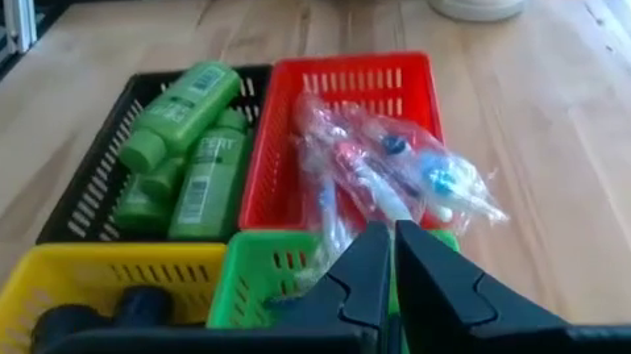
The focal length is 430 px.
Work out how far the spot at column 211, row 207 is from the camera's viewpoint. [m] That's 0.246 meters.
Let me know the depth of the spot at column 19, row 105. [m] Looks like 0.421 meters.
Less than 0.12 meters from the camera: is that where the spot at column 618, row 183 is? No.
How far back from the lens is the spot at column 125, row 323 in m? The spot at column 125, row 323 sits about 0.222 meters away.
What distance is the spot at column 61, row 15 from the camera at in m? 0.537 meters or so.
